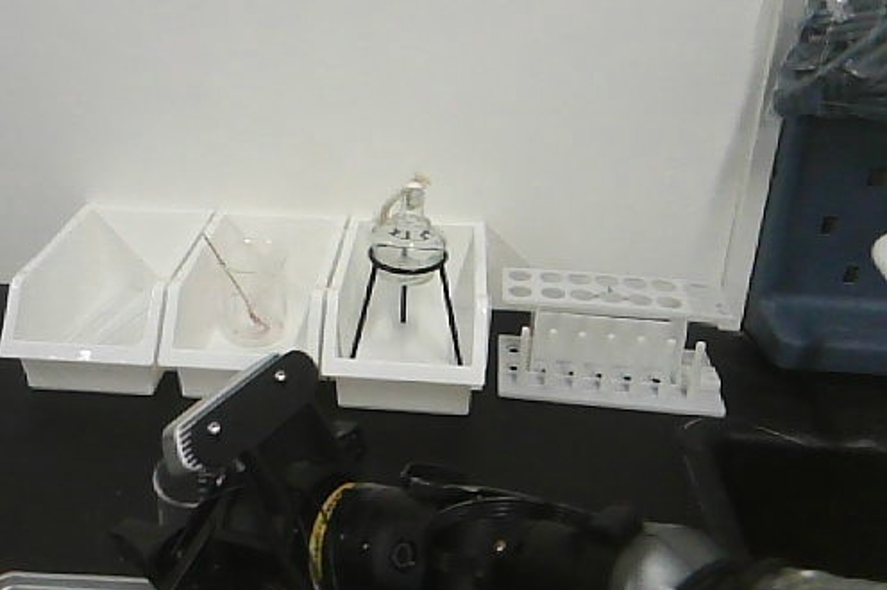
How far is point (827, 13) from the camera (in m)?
0.794
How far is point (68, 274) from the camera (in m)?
0.968
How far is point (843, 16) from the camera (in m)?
0.791
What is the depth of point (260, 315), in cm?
99.4
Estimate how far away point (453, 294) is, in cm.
102.0
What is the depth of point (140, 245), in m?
1.043
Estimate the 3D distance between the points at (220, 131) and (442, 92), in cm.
25.3
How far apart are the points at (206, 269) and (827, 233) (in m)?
0.662
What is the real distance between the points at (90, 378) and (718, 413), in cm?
62.7
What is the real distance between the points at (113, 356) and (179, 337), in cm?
6.6
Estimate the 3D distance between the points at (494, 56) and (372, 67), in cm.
12.9
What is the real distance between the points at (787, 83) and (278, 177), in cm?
53.6
